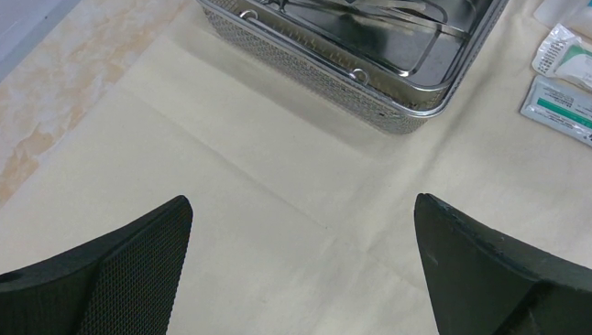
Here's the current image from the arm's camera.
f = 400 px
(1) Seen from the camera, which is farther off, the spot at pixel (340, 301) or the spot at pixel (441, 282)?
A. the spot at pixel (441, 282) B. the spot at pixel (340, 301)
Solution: B.
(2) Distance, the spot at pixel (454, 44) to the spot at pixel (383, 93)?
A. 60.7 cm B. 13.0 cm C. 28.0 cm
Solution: B.
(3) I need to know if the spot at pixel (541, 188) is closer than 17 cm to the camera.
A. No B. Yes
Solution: A.
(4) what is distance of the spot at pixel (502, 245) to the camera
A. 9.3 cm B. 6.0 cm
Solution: A.
